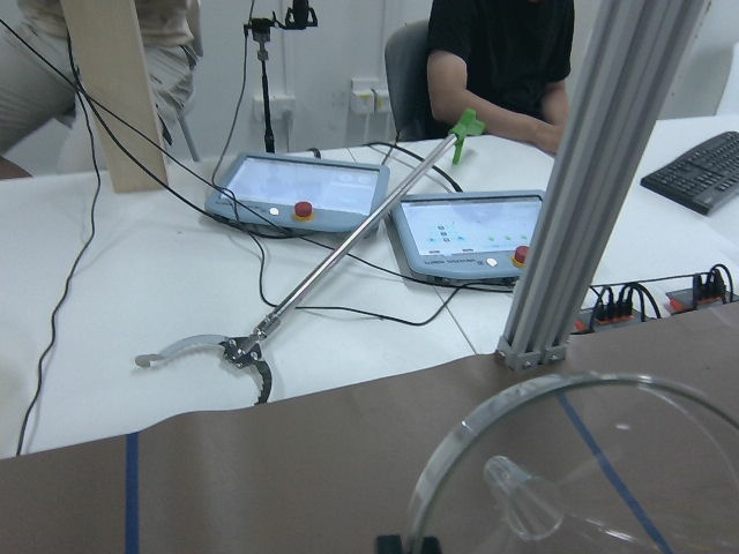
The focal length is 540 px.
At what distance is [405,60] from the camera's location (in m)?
1.34

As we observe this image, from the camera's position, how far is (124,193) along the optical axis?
931 mm

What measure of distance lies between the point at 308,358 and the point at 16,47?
1005mm

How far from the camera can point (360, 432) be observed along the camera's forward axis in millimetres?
480

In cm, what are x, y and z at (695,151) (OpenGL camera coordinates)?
(70.6, 27.6, -115.7)

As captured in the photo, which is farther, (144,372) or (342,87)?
(342,87)

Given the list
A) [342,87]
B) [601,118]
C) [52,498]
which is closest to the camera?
[601,118]

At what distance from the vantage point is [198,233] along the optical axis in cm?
86.0

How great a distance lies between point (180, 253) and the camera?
82.0 cm

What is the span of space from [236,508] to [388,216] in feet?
1.97

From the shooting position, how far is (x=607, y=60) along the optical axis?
0.35 m

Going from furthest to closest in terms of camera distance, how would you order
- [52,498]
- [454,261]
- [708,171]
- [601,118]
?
[708,171] → [454,261] → [52,498] → [601,118]

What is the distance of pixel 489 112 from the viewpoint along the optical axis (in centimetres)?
119.2

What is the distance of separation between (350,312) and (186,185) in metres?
0.43

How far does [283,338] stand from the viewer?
69.7 centimetres

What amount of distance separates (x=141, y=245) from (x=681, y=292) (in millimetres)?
823

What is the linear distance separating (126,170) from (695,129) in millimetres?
1273

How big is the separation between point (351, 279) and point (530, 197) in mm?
375

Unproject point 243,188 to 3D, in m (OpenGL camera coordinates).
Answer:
(-0.215, 0.154, -0.912)

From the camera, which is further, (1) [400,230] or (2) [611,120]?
(1) [400,230]

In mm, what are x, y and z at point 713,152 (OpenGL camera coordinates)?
(744, 274, -1156)

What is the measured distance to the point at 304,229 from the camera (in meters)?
0.85

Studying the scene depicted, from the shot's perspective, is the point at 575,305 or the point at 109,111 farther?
the point at 109,111
